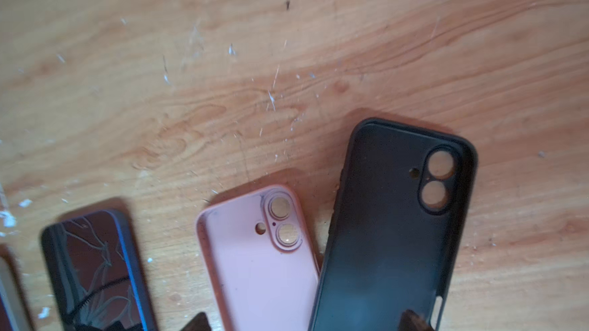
Which side, right or left, should the arm veer to deliberately nudge the black case near (394, 241)?
Answer:
right
Which way should the gripper drift, left or right, to bump into the dark-cased phone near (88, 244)?
Answer:
left
